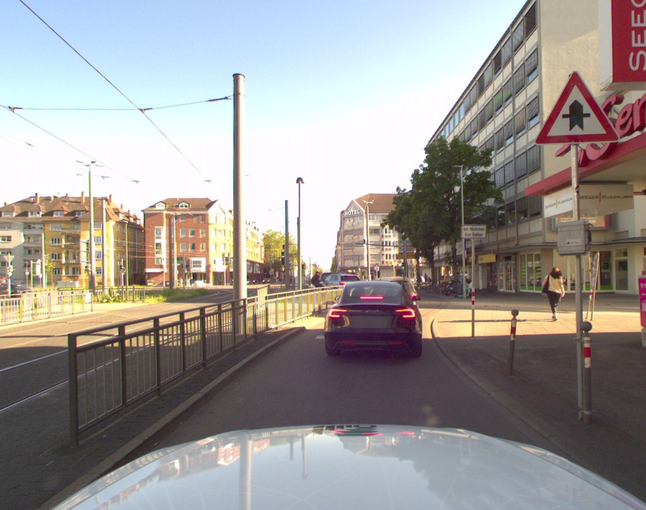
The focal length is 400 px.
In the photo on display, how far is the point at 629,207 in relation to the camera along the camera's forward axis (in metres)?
7.88

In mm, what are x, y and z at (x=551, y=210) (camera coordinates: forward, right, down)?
(8803, 5192, -972)

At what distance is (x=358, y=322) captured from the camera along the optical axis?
6902 mm

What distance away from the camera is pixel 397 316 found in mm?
6875

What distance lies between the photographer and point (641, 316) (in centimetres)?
736

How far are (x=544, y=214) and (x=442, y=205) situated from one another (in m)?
21.6

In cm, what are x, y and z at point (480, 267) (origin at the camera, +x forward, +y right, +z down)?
(3735, 1516, 124)

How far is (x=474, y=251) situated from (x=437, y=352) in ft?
108

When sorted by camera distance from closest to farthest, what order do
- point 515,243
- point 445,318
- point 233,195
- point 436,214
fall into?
point 233,195 < point 445,318 < point 515,243 < point 436,214

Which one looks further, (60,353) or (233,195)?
(233,195)

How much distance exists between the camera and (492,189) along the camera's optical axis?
26.8 m

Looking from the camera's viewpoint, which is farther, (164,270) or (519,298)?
(164,270)

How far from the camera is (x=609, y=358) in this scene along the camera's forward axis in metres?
6.34

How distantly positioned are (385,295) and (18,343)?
8578 mm

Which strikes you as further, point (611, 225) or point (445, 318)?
point (611, 225)

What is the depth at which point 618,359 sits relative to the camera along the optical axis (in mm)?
6269

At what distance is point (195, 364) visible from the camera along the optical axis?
5.92 meters

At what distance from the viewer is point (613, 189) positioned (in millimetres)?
7924

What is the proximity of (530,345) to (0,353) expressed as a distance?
10.4 meters

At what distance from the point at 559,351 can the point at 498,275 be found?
1055 inches

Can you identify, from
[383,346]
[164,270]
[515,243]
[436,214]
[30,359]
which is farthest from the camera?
[164,270]

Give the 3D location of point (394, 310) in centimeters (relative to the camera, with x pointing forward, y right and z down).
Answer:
(689, 129, 98)

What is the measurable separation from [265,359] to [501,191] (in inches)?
948
